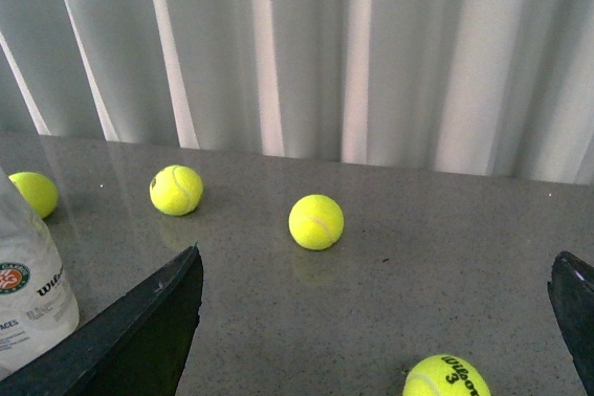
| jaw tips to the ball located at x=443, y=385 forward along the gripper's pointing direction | 10.4 cm. |
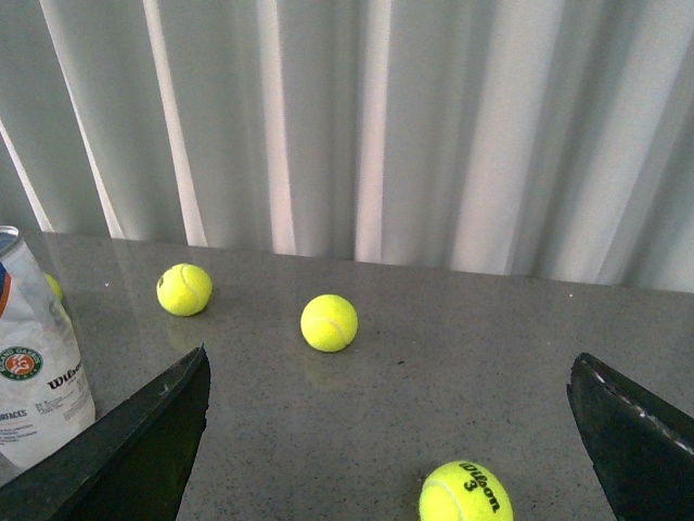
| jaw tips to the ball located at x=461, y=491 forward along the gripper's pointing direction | 10.4 cm. |
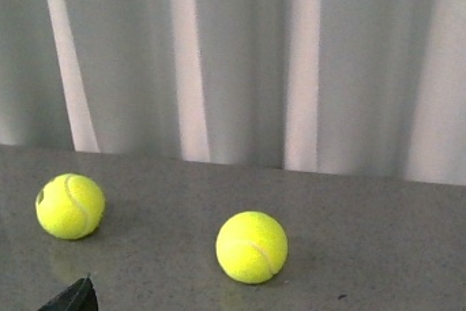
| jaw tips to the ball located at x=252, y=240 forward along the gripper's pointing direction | 32.3 cm. |
